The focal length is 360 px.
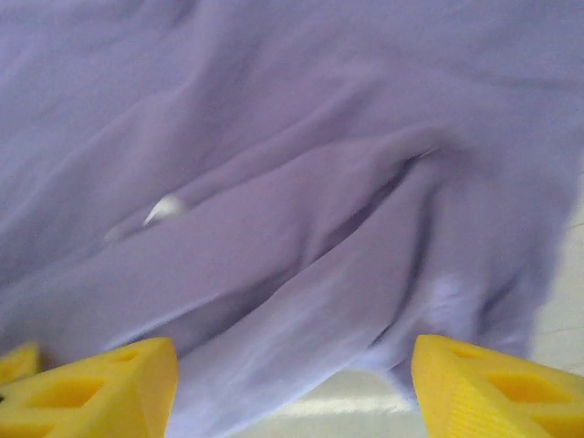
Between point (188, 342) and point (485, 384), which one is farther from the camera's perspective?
point (188, 342)

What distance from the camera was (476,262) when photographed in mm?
184

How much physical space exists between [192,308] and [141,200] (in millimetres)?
78

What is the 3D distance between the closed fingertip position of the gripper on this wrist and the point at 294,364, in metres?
0.091

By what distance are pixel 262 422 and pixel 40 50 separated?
287 millimetres

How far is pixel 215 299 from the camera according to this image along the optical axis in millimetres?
207

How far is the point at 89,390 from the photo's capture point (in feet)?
0.233

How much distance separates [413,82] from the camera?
191 mm

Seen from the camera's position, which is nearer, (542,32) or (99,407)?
(99,407)

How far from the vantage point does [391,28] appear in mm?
194

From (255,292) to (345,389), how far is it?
2.91 inches

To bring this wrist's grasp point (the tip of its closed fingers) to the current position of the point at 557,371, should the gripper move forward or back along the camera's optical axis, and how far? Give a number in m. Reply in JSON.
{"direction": "back", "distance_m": 0.024}

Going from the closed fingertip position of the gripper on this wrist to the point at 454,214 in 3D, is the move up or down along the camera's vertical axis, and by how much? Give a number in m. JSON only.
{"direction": "up", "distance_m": 0.038}

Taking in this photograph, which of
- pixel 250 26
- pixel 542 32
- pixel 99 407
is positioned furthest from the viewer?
pixel 250 26

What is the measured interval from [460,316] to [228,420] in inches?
5.16

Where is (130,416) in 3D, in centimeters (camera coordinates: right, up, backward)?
(-3.1, -3.8, -7.0)

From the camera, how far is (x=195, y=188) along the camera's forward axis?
0.220 meters

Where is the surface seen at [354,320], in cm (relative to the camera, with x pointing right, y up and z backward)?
(3.3, -5.0, -18.0)

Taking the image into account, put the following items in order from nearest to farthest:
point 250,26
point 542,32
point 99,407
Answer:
point 99,407 → point 542,32 → point 250,26

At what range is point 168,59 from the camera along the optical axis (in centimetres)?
22.5

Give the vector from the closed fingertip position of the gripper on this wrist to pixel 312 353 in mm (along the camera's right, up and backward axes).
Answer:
(11, -31, -85)

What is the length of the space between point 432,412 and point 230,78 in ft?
0.650

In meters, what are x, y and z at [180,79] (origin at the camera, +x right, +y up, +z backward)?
(-0.067, 0.088, -0.223)

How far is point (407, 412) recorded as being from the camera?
192 millimetres

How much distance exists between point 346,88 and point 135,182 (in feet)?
0.469

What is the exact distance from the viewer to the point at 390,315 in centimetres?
18.2
